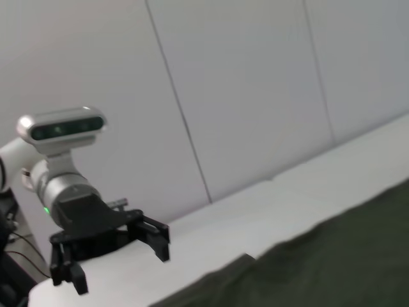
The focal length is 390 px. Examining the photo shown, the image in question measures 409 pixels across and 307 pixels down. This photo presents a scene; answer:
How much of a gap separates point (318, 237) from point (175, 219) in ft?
1.29

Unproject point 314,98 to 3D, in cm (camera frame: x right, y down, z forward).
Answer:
(27.8, -14.8, 101.4)

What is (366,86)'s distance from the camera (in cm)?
105.9

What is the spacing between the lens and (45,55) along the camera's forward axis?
2.582 feet

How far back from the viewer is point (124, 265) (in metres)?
0.79

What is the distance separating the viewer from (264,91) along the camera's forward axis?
961 millimetres

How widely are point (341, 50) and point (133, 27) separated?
536 mm

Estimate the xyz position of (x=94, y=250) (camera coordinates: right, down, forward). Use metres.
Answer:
(-0.124, 0.104, 0.425)

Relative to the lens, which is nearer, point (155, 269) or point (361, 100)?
point (155, 269)

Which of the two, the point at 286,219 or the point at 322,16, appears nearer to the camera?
the point at 286,219

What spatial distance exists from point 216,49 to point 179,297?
0.56m

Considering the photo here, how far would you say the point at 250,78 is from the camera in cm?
94.3

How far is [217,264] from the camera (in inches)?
26.55

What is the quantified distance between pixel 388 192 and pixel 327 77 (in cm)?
40.1

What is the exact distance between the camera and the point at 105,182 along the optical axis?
0.87 meters

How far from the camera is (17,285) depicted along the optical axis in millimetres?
1811

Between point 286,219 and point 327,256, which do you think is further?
point 286,219

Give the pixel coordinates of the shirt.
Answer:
[332,262]
